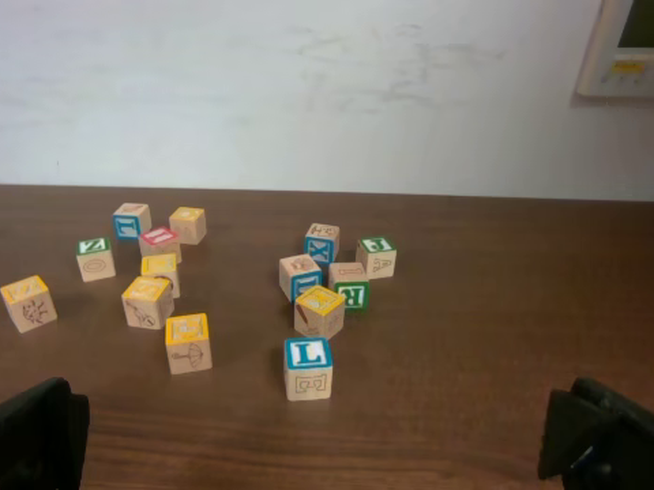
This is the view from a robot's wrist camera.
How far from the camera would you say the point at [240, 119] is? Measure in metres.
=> about 0.588 metres
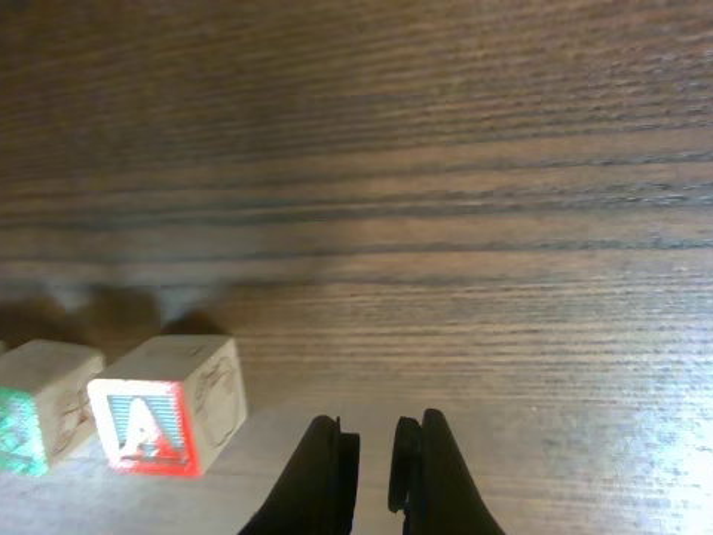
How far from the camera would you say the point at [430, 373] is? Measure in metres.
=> about 0.141 metres
